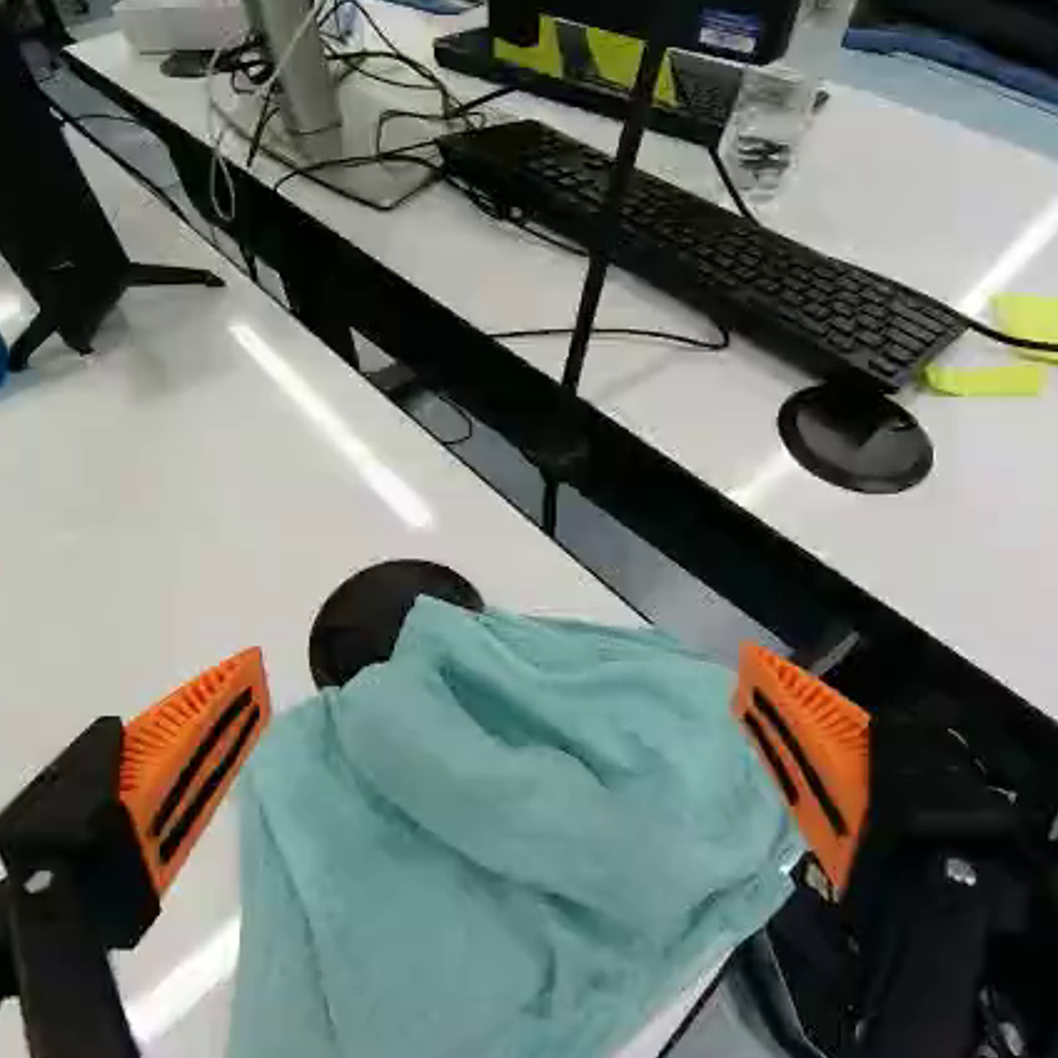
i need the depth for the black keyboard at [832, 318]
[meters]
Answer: 0.387 metres.
